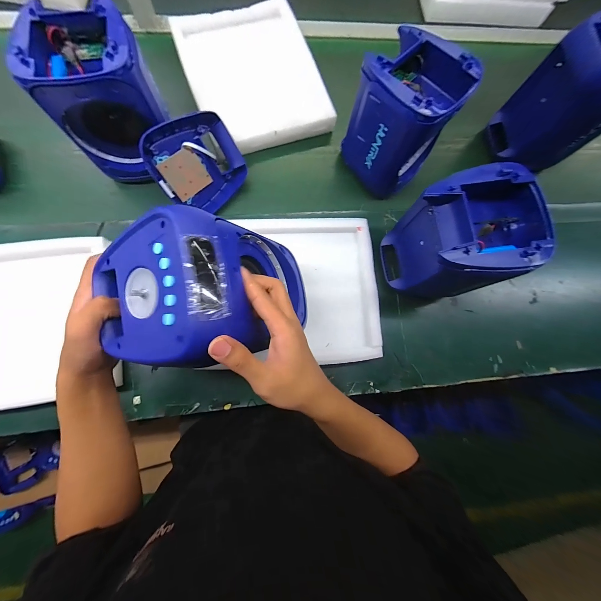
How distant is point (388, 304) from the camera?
576mm

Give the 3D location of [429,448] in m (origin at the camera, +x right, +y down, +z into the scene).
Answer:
(0.627, 0.721, 1.249)

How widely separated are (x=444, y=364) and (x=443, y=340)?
0.055 m

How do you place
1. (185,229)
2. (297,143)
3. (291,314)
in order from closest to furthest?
(185,229) → (291,314) → (297,143)

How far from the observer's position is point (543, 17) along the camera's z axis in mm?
750

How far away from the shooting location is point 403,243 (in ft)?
1.666

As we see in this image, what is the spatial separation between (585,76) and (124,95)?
82.7cm

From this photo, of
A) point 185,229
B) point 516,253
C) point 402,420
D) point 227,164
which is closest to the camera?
point 185,229

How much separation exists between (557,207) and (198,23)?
4.706 feet

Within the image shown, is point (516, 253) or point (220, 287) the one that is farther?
point (516, 253)

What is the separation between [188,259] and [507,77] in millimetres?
1088

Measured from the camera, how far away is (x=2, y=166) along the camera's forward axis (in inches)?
21.28

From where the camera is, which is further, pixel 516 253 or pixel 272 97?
pixel 272 97

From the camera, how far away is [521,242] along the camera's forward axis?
39.6 centimetres

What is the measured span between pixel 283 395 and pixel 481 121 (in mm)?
1075

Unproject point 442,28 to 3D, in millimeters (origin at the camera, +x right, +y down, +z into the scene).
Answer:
(413, -794, 749)

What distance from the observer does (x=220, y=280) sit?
0.249 m

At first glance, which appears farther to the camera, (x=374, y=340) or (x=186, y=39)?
(x=186, y=39)

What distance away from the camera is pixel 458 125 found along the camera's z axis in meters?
0.915

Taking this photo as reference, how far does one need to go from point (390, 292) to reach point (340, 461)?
0.358 m

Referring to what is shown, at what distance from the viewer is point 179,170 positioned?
1.665 feet

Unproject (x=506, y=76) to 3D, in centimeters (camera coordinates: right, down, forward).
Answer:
(61.1, -66.4, 76.1)

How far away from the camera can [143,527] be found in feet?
0.927
